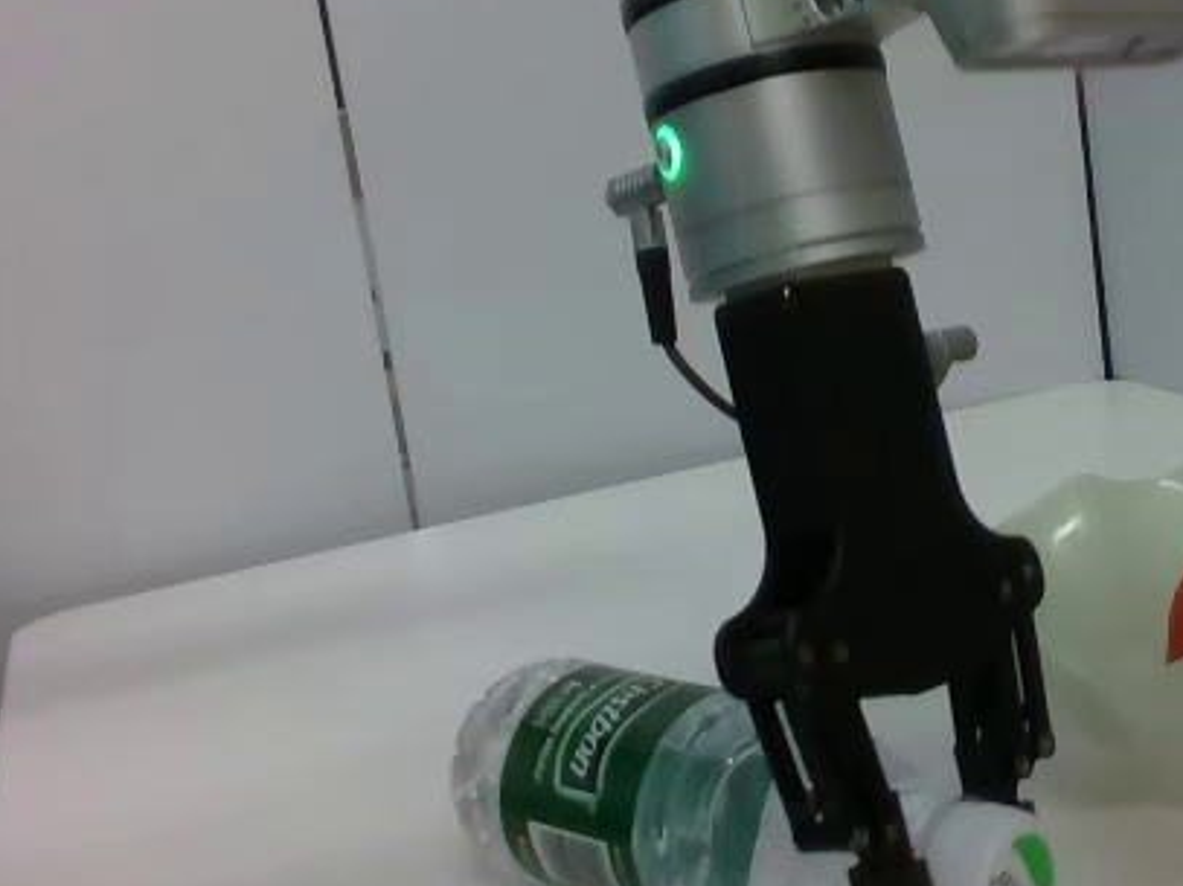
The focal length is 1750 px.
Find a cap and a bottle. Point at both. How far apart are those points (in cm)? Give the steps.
Cap: at (989, 852), depth ≈ 38.7 cm
Bottle: at (614, 785), depth ≈ 43.6 cm
Gap across the image ≈ 8.9 cm
Depth gap = 43.6 - 38.7 = 4.9 cm
Total distance = √(gap across the image² + depth gap²) = √(8.9² + 4.9²) = 10.2 cm
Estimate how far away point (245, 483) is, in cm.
89.2
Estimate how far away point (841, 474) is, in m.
0.368
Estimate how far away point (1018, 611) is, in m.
0.392
